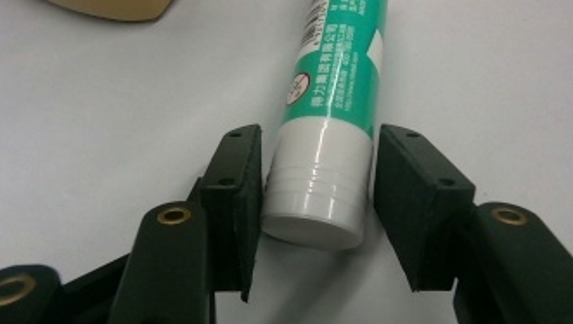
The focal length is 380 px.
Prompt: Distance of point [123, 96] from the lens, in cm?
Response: 12.2 cm or so.

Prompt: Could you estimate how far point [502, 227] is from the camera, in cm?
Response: Depth: 6.5 cm.

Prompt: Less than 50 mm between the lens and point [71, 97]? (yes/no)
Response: No.

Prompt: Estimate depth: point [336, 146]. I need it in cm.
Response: Estimated at 9.1 cm.

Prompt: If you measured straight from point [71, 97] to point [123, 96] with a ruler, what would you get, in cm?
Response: Just about 1.6 cm.

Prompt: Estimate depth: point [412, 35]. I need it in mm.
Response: I'd estimate 137 mm.

